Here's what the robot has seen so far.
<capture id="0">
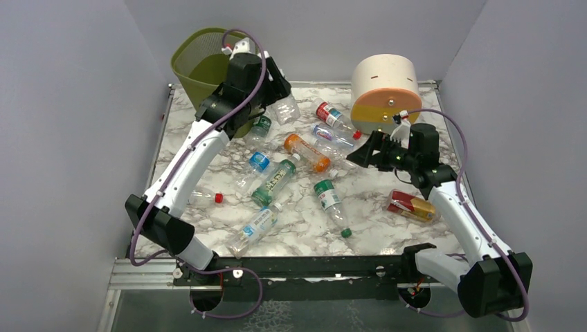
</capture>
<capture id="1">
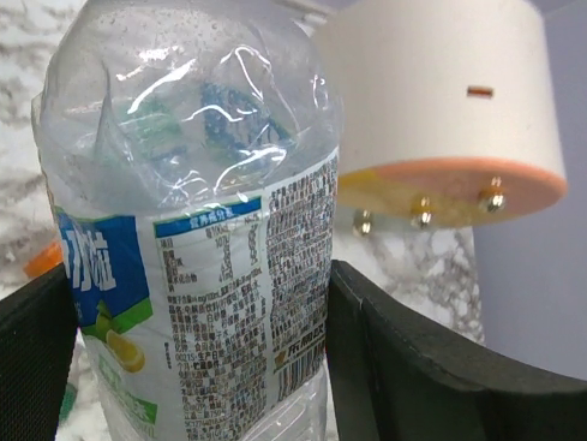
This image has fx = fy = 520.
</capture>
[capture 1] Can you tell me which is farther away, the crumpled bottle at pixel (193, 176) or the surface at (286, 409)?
The surface at (286, 409) is further away.
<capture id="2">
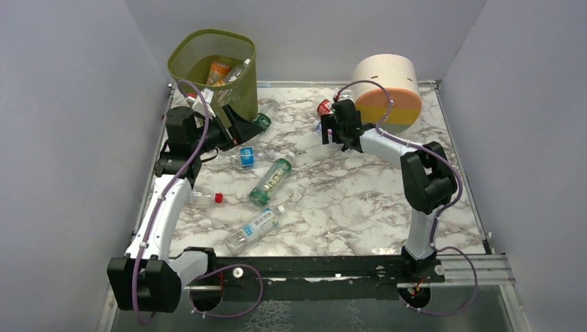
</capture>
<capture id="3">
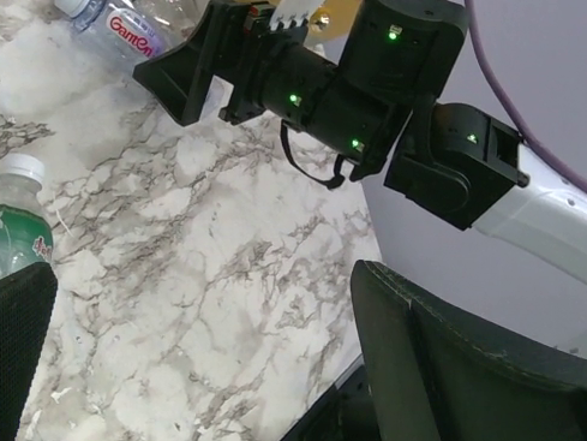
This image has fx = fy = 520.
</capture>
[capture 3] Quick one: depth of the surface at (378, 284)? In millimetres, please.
About 130 mm.
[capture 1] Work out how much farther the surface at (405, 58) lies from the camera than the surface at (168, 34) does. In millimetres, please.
The surface at (405, 58) sits 348 mm further back.
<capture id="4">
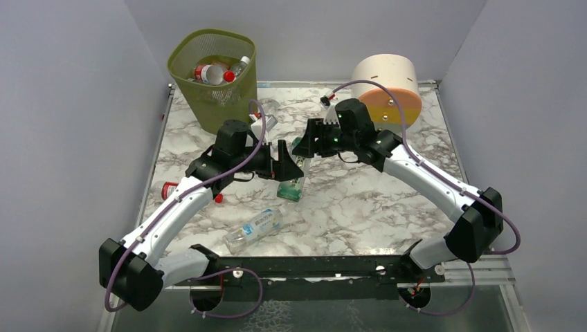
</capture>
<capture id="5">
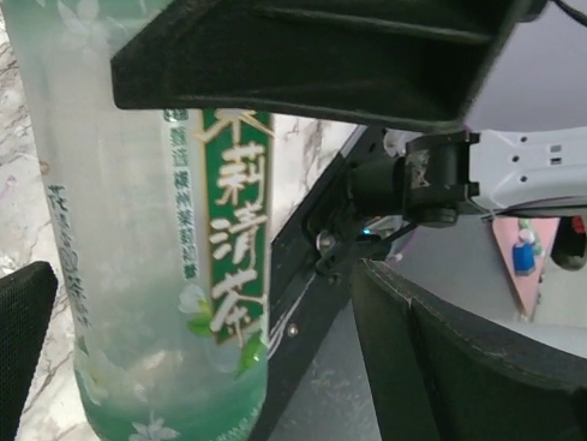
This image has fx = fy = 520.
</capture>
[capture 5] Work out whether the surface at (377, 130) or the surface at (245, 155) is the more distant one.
the surface at (377, 130)
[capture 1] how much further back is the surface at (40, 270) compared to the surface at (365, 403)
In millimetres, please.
The surface at (40, 270) is 272 mm farther back.
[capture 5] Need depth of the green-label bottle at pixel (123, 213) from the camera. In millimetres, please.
126 mm from the camera.
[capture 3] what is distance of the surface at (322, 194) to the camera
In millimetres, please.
Estimated at 776 mm.
